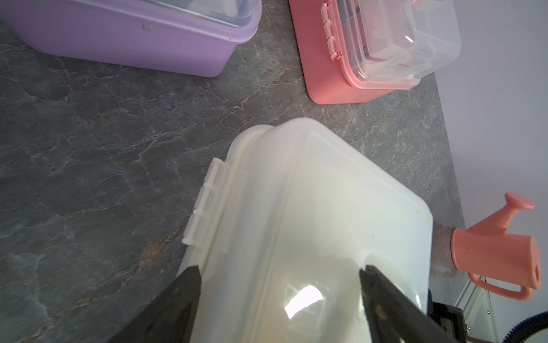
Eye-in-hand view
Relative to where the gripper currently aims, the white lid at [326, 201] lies 2.5 cm to the right and 3.2 cm up.
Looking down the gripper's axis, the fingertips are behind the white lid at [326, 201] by 1.6 cm.
